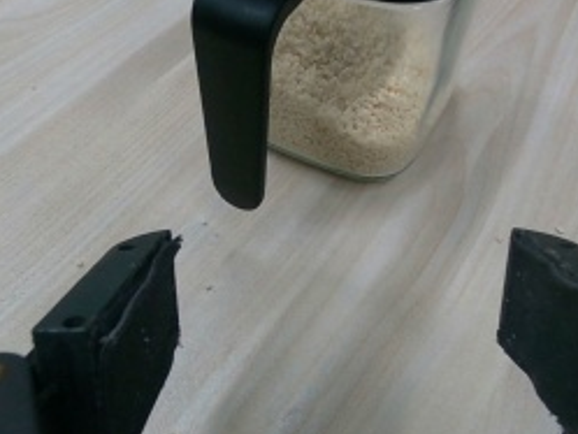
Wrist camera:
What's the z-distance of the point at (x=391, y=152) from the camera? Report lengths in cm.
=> 15.7 centimeters.
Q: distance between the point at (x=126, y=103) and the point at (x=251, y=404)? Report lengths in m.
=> 0.123 meters or so.
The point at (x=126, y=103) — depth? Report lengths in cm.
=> Roughly 19.2 centimeters.
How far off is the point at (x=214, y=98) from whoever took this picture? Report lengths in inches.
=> Approximately 4.5 inches.
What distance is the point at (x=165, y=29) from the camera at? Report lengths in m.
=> Approximately 0.217 meters.
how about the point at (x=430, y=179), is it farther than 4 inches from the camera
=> Yes.
